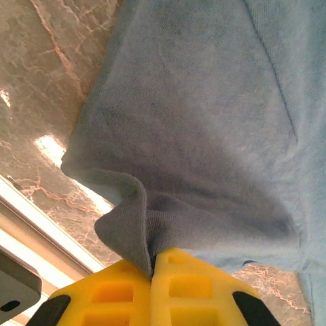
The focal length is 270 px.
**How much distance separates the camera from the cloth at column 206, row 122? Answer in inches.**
It's about 5.1 in away.

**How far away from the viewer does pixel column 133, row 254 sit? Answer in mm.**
Estimated at 82 mm.

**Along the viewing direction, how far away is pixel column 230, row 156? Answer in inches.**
I'd estimate 5.6 in.

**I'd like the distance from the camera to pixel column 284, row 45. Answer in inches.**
The depth is 4.7 in.

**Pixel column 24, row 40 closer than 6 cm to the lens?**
No.

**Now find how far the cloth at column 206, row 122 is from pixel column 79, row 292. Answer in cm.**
Somewhere around 9.2 cm.

